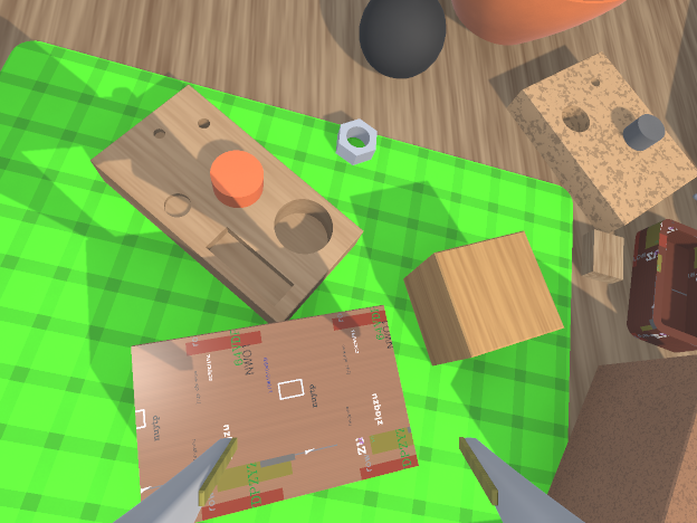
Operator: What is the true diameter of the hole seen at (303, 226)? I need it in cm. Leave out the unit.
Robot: 4
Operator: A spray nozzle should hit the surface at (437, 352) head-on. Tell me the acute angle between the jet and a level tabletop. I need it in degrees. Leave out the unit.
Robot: 0
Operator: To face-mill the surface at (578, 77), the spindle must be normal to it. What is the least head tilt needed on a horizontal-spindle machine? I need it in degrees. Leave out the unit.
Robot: 90
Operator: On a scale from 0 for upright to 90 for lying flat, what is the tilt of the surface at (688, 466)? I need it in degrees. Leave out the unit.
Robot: 90
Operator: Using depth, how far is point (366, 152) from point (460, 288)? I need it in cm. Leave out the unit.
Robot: 12
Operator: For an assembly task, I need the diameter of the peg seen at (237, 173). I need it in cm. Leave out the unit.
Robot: 3
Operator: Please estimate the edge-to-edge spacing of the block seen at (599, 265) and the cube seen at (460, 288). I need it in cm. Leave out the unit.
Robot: 7
